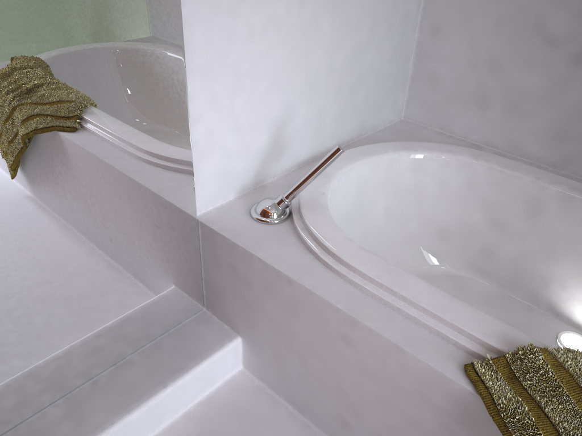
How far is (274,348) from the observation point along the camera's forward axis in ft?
4.41

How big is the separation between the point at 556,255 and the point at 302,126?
35.3 inches

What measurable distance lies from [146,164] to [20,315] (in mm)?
417

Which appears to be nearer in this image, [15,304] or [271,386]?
[15,304]

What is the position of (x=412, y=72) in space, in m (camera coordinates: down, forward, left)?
(-0.55, 1.92, -0.46)

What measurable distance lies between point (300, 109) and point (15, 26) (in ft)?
2.76

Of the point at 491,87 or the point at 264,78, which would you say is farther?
the point at 491,87

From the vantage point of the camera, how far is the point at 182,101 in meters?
1.16

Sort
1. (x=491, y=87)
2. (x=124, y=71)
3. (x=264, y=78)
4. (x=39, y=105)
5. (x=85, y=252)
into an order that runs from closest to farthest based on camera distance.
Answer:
(x=39, y=105) < (x=124, y=71) < (x=85, y=252) < (x=264, y=78) < (x=491, y=87)

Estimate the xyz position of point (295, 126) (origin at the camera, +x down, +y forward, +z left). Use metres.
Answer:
(-0.28, 1.53, -0.01)

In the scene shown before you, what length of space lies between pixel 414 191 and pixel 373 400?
83cm

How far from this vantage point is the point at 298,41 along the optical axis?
1395 mm

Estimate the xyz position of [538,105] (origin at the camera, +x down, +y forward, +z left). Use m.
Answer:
(-0.37, 1.65, -0.81)

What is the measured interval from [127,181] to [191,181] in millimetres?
187

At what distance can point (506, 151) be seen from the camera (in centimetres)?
178

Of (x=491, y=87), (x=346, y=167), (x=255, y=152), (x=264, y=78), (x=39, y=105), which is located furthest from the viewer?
(x=491, y=87)

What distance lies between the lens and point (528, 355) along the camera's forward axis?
3.04ft

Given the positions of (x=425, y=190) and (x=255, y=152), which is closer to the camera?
(x=255, y=152)

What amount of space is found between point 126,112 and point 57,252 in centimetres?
33

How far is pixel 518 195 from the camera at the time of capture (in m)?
1.61

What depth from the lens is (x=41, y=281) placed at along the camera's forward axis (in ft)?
3.51

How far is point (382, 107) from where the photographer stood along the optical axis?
1.87 m

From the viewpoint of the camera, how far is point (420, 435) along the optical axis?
3.49 ft
